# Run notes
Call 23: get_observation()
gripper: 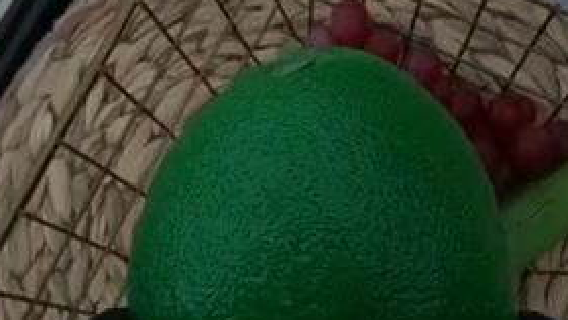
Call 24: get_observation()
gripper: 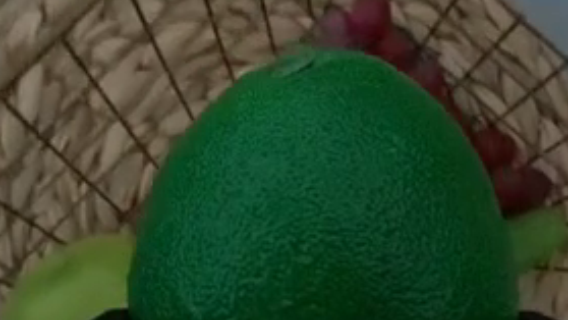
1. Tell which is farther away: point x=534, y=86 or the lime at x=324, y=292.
point x=534, y=86
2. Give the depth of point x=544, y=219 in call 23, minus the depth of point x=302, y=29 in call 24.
-7.1 centimeters
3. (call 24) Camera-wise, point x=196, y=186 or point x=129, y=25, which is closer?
point x=196, y=186
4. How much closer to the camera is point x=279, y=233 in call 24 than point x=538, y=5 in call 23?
26.9 centimeters
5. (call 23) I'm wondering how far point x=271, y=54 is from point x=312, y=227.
28.6 centimeters
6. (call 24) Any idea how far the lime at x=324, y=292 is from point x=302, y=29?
28.8 centimeters
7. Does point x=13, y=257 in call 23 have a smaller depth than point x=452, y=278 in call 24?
no
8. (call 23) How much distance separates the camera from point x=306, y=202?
8.9 centimeters
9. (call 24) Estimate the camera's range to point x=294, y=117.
9.5 centimeters
